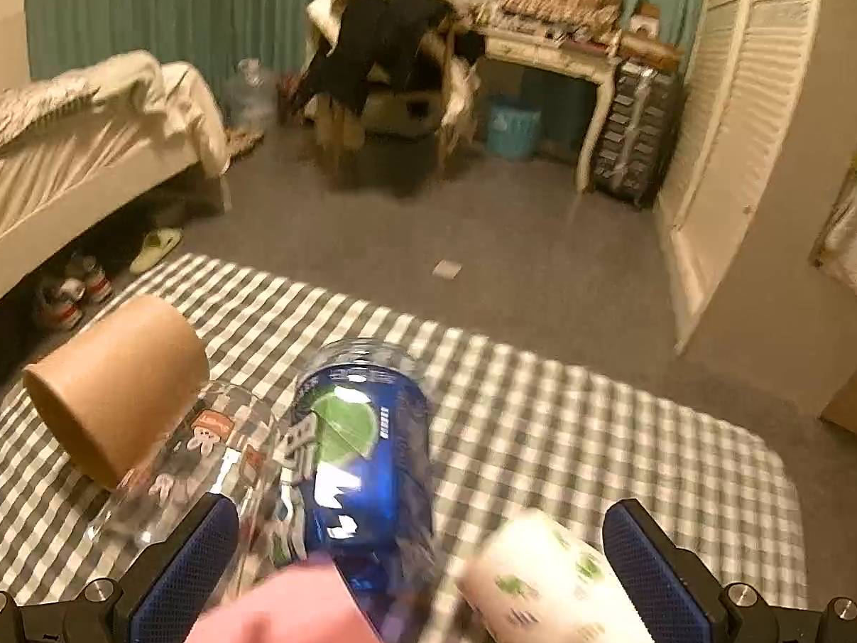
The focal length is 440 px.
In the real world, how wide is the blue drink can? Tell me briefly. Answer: Best guess: 2.2 inches.
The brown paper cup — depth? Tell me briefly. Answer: Roughly 6.7 inches.
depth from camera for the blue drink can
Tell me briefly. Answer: The camera is 6.5 inches from the blue drink can.
